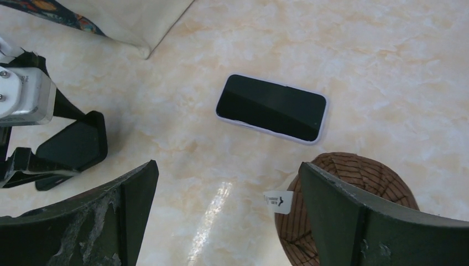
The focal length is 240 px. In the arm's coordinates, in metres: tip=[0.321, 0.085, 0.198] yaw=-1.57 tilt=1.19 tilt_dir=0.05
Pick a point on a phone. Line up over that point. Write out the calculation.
Phone: at (280, 110)
Where the gripper would land: (249, 192)
Gap right in the image ≈ 0.047 m
Gap up in the image ≈ 0.110 m
Image right, in the arm's axes = (cos(yaw), sin(yaw)) = (cos(-1.57), sin(-1.57)) = (0.001, -1.000)
Image up, in the arm's axes = (-sin(yaw), cos(yaw)) = (1.000, 0.001)
Move = gap right × image right + gap up × image up = 0.047 × (0.001, -1.000) + 0.110 × (1.000, 0.001) = (0.110, -0.047) m
Target = tip + move = (0.321, 0.085) + (0.110, -0.047) = (0.431, 0.038) m
Distance to move = √(0.110² + (-0.047)²) = 0.120 m
Lined up already (within 0.02 m)? 0.120 ≥ 0.02, so no
